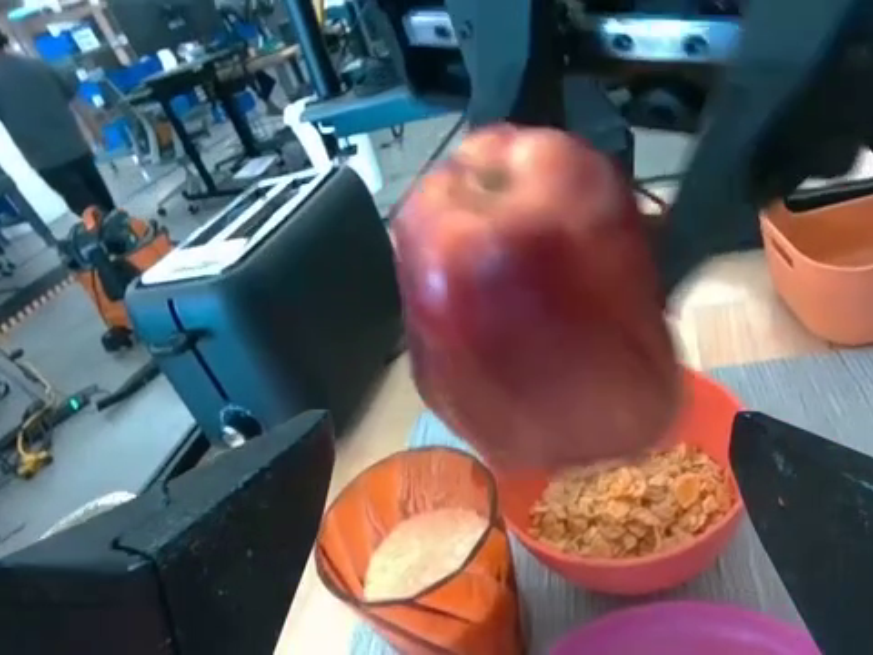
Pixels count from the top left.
Q: With a depth crop keeping only points farther than some threshold, which of the red apple or the orange cup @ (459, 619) could be kept while the other is removed?
A: The orange cup.
Q: Suppose the photo is turned upside down. Does the red apple end up nearer the bottom than the orange cup?
A: Yes.
